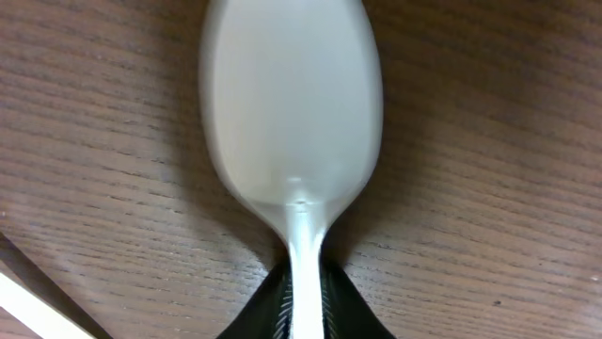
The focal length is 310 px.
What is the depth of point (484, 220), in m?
0.084
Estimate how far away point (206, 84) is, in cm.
6.5
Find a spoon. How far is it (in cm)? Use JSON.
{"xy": [292, 94], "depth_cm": 6.5}
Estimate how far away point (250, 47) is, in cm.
6.1
